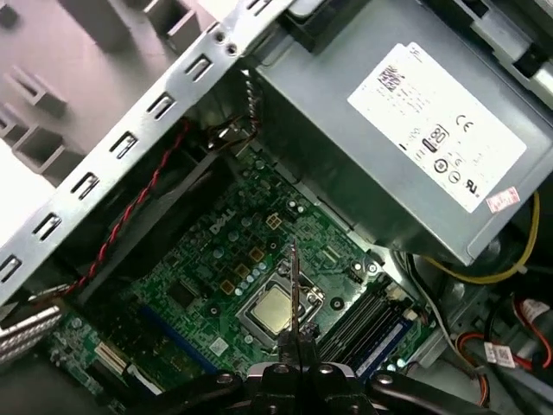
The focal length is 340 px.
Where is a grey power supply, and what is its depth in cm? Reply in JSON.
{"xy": [406, 147], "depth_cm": 15.8}
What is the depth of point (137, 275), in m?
0.22
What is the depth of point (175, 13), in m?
0.28
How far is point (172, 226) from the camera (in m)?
0.20
